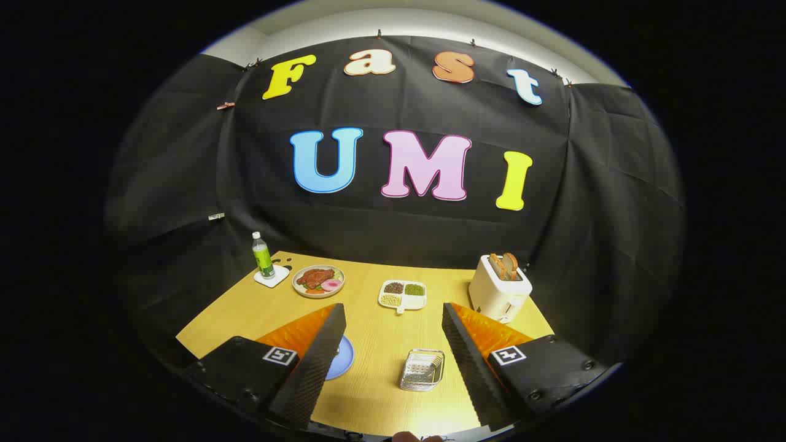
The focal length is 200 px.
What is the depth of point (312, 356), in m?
0.072
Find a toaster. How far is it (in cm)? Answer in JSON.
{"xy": [498, 296], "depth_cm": 45.0}
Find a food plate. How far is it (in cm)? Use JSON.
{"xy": [410, 301], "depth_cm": 60.7}
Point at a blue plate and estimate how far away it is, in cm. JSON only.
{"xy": [342, 361], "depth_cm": 36.4}
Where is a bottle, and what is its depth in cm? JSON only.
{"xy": [260, 247], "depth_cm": 62.8}
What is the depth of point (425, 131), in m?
0.713
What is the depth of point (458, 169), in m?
0.762
